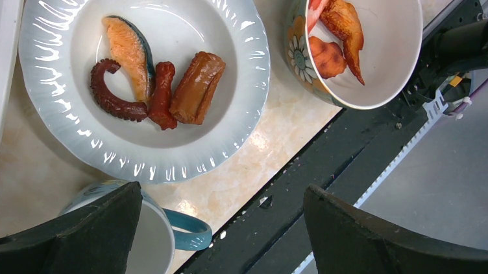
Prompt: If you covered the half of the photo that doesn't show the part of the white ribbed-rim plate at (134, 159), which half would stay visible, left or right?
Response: left

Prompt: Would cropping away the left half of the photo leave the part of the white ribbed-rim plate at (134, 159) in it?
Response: no

